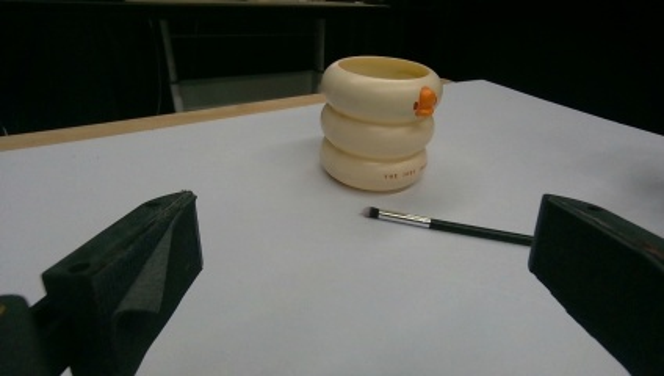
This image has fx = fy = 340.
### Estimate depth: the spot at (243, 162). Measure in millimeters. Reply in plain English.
Estimated at 345 millimetres.

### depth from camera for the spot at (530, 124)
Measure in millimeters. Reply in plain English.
Roughly 479 millimetres from the viewpoint.

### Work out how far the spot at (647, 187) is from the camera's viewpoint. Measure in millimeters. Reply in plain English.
344 millimetres, roughly.

